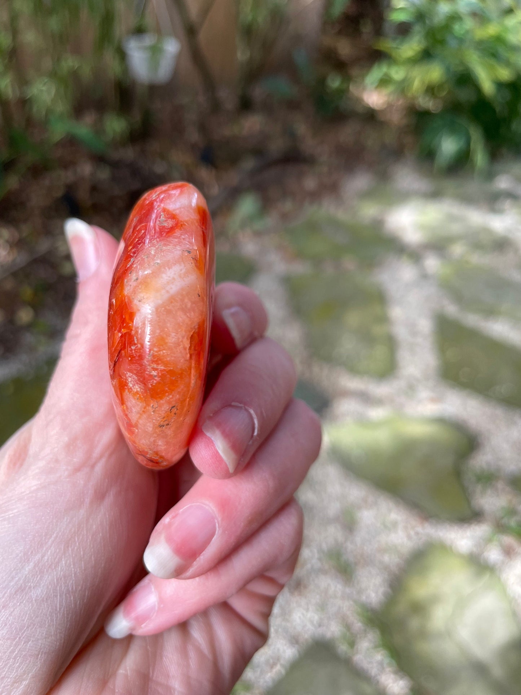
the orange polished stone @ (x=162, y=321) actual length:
60 mm
